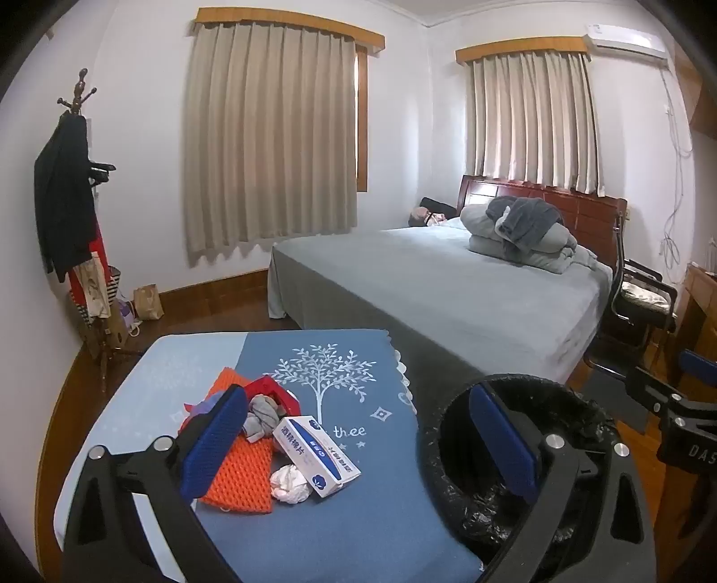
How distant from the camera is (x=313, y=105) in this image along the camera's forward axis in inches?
74.05

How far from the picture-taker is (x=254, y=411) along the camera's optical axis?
32.2cm

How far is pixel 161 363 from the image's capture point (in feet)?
1.605

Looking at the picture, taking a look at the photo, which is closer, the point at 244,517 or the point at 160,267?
the point at 244,517

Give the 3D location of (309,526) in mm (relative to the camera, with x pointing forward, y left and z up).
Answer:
(232, 54, -247)

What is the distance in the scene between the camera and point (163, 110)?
1285 millimetres

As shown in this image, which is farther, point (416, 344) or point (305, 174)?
point (305, 174)

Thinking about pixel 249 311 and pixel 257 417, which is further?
pixel 249 311

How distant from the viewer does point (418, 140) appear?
2.745 metres

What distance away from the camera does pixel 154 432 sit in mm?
322

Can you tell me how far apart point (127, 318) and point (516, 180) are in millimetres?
3538

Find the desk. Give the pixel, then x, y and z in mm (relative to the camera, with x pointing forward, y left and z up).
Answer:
(359, 516), at (247, -1, -241)

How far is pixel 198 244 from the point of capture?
1.844 metres

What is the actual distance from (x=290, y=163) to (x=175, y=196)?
97.5 cm

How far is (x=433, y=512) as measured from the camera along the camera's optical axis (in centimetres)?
24.5

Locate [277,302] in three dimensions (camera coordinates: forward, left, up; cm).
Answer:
(181.3, 54.9, 1.9)

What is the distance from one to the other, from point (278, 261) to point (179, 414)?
4.782 feet

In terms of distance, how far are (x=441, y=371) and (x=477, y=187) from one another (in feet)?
8.212
